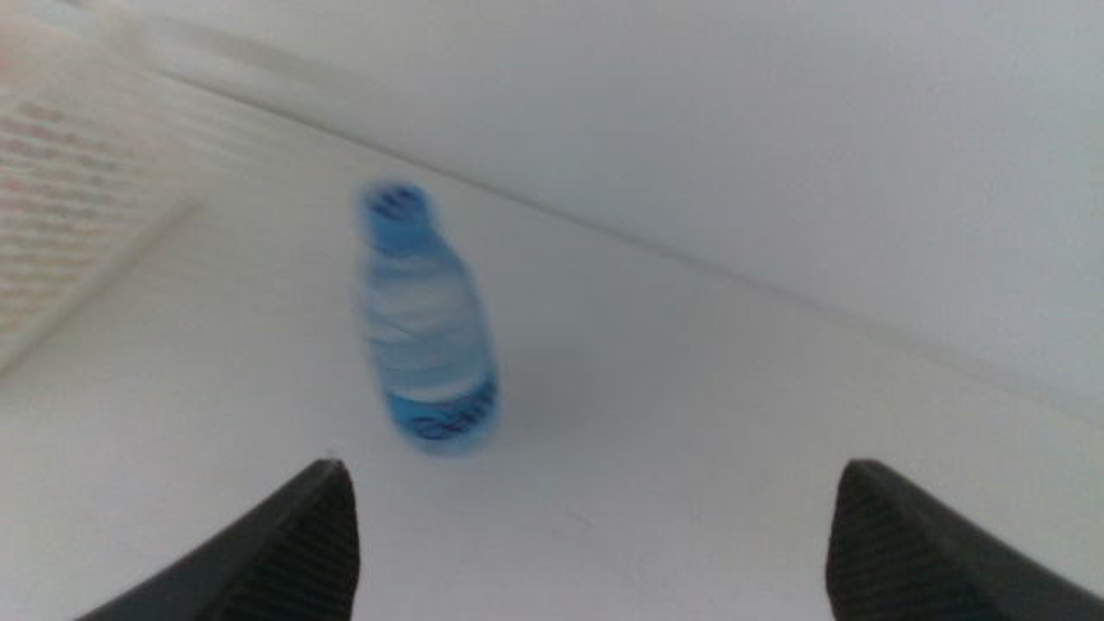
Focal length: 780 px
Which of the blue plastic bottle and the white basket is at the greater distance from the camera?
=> The white basket
